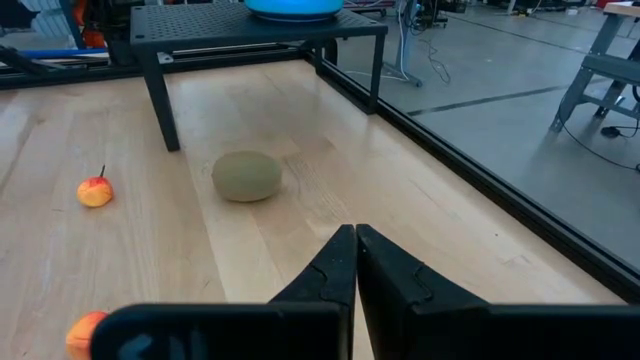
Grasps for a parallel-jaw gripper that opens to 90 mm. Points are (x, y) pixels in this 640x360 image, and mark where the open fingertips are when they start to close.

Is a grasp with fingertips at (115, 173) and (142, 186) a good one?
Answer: No

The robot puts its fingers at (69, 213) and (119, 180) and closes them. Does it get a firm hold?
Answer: Yes

